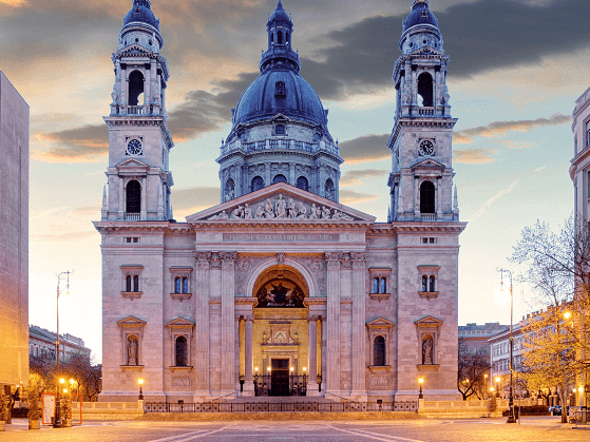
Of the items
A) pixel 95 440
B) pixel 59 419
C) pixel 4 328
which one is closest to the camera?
pixel 95 440

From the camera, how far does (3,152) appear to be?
6640 centimetres

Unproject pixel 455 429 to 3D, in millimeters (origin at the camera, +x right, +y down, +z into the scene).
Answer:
(6591, 8586, 41606)

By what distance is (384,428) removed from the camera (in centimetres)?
4439

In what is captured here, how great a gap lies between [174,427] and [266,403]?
32743 mm

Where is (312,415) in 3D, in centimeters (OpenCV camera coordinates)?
(127, 1377, 7165)

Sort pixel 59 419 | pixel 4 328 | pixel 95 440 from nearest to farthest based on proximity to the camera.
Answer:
pixel 95 440 < pixel 59 419 < pixel 4 328

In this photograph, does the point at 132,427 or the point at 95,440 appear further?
the point at 132,427

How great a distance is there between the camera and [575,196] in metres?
69.0

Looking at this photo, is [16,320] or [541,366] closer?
[541,366]

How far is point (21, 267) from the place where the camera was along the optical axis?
234 feet

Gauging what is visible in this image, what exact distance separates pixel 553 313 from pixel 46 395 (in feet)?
81.1

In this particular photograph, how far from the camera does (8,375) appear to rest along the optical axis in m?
67.6

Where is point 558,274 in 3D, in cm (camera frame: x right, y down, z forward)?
(1305, 266, 4998)

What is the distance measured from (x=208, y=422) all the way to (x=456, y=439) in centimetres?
3403

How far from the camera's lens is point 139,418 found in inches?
2765

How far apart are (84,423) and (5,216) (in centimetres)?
1642

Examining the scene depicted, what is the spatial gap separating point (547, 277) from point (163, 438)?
24.6m

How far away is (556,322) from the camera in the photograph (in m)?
49.1

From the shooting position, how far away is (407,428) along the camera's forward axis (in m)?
44.1

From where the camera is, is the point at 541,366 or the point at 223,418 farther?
the point at 223,418

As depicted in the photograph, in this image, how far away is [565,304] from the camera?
49229 millimetres

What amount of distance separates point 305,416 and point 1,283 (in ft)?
75.7
